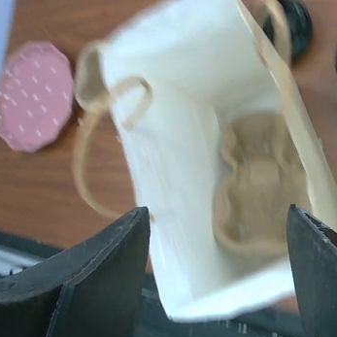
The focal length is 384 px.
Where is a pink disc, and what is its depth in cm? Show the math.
Pixel: (33, 95)
Edge pixels: (33, 41), (33, 152)
Span in pixels = 152 - 41 = 111 px
True span: about 20.5 cm
Distance = focal length * true span / span in pixels = 384 * 20.5 / 111 = 70.9 cm
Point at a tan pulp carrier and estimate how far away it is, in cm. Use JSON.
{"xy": [256, 186], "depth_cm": 43.5}
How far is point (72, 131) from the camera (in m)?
0.66
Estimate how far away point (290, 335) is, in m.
0.49
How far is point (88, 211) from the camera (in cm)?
63.1
